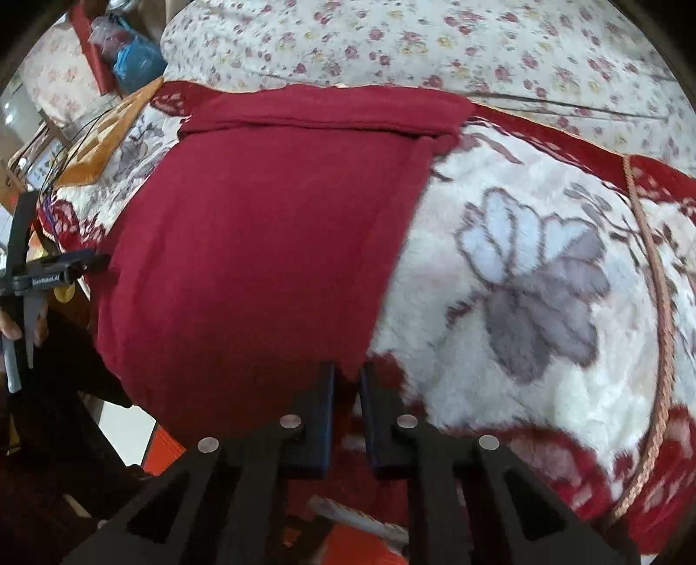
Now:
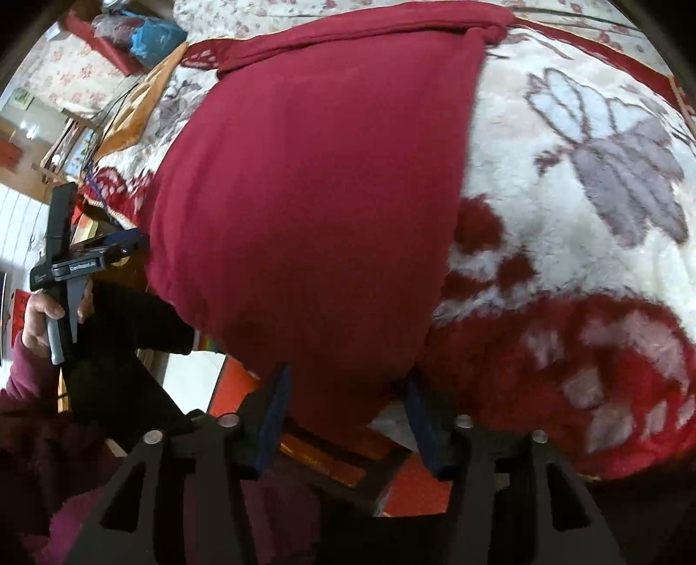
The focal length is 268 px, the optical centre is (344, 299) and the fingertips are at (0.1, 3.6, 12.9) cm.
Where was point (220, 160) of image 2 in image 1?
[168, 245]
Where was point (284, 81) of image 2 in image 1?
[239, 167]
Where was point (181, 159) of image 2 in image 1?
[132, 228]
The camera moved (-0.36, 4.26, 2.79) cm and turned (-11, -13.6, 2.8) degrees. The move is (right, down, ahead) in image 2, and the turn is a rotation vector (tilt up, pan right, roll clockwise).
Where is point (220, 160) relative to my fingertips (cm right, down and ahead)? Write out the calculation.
Match in image 1: (168, 245)
Lens distortion: too large to triangulate
Estimated depth ≈ 17.1 cm
Right of the camera ≈ -9.6 cm
Down from the camera ≈ -10.8 cm
Offset = (right, down, depth) − fingertips = (-9.6, -10.8, 17.1) − (0.1, 3.6, 12.9) = (-9.7, -14.4, 4.2) cm
Between the fingers? no
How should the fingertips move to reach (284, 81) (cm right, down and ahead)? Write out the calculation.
Match in image 1: (239, 167)
Lens distortion: too large to triangulate
Estimated depth ≈ 16.9 cm
Right of the camera ≈ -5.1 cm
Down from the camera ≈ -18.6 cm
Offset = (right, down, depth) − fingertips = (-5.1, -18.6, 16.9) − (0.1, 3.6, 12.9) = (-5.2, -22.2, 4.0) cm
Between the fingers? no
